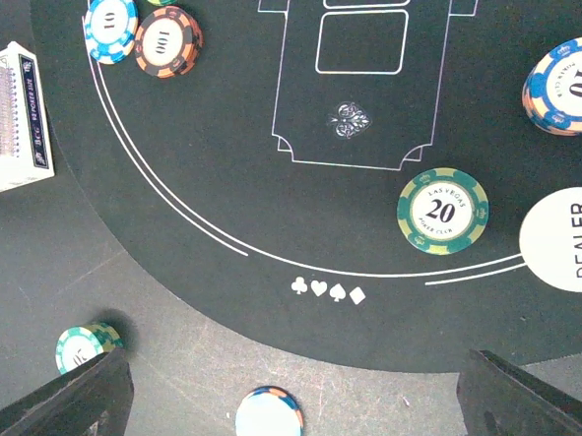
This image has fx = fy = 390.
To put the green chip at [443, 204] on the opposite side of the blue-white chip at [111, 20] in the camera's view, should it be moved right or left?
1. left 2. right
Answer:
1
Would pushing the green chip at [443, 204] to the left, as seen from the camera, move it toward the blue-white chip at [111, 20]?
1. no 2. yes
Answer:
2
